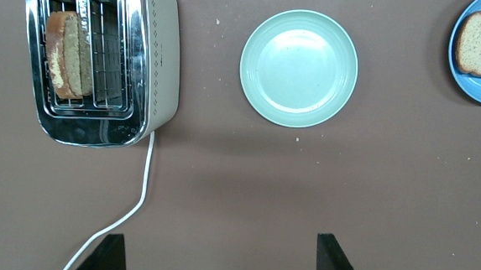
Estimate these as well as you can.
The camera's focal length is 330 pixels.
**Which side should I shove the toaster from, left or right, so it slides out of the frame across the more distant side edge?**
left

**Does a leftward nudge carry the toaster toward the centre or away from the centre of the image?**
away from the centre

